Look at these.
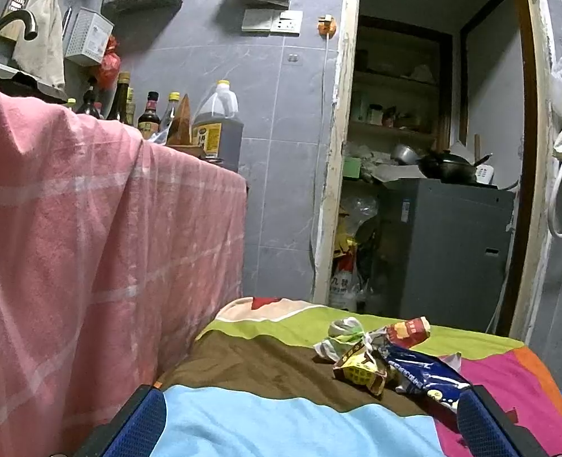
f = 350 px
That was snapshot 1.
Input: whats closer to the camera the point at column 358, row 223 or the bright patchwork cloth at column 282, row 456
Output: bright patchwork cloth at column 282, row 456
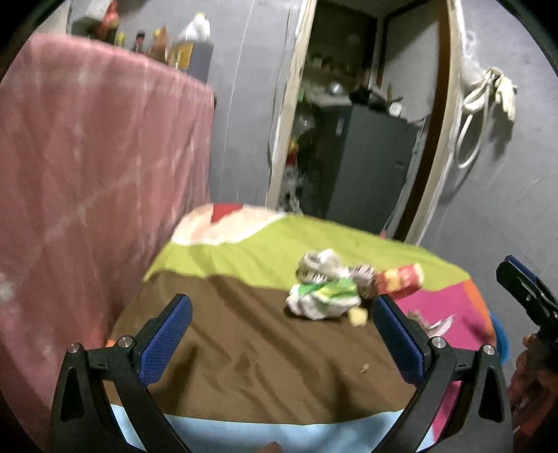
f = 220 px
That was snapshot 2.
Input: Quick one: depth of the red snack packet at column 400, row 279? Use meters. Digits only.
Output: 0.19
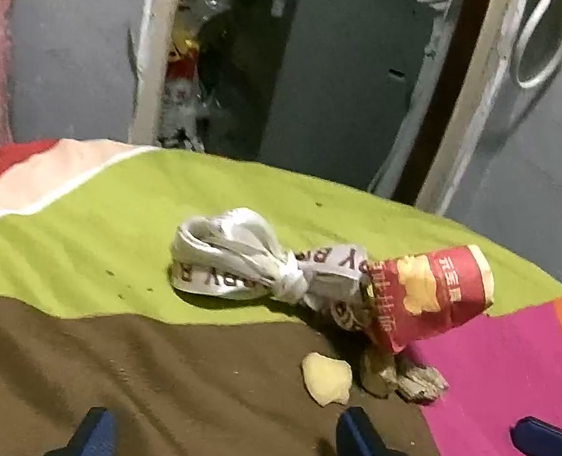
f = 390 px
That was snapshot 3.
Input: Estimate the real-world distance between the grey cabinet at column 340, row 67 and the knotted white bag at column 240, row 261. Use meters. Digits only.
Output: 1.05
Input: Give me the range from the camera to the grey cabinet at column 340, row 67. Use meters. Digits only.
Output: 1.07
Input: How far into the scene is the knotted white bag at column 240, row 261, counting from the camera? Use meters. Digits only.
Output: 0.16
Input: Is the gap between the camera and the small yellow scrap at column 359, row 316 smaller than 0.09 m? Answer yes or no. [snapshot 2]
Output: no
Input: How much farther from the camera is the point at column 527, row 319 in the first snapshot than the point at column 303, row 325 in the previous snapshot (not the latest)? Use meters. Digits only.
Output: 0.74
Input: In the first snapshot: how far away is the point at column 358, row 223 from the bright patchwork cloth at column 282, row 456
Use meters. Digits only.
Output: 1.86
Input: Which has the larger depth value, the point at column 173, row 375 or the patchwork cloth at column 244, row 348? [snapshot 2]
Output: patchwork cloth at column 244, row 348
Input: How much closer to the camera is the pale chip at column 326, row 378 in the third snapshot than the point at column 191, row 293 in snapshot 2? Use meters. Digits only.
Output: 0.04
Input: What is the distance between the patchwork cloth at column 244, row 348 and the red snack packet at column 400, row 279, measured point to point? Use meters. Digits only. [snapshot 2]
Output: 0.16
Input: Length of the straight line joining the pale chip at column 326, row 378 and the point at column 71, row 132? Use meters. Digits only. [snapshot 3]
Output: 0.61
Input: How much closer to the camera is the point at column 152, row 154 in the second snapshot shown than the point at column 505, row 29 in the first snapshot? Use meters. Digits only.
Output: 1.12
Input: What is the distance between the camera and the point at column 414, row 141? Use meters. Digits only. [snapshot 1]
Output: 2.18
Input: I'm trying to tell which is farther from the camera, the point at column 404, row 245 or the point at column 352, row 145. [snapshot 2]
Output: point at column 352, row 145
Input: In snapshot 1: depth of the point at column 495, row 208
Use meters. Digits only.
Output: 1.29
